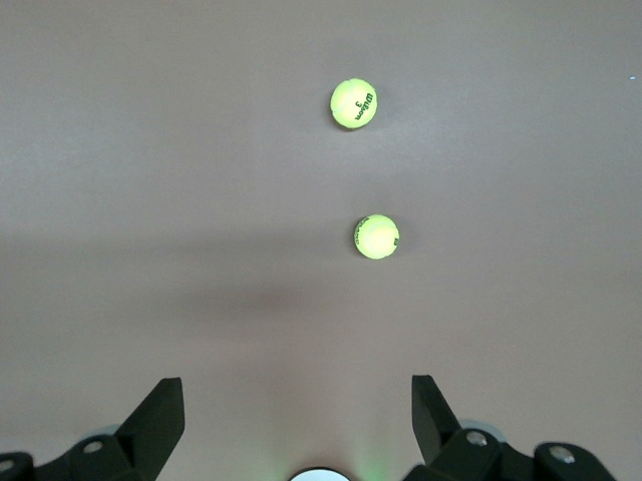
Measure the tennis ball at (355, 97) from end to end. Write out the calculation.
Physical size ≈ 6.6 cm
Edge pixels: (343, 124), (364, 81)
Size in pixels = sqrt((364 - 343)^2 + (124 - 81)^2) = 48 px
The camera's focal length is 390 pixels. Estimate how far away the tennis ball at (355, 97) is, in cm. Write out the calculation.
Depth = focal length * physical size / size in pixels = 390 * 6.6 / 48 = 53.6 cm
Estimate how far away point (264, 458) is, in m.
0.711
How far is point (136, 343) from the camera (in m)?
0.673
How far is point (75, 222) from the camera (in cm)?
63.7
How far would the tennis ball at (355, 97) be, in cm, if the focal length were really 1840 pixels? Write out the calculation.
Depth = focal length * physical size / size in pixels = 1840 * 6.6 / 48 = 253.0 cm
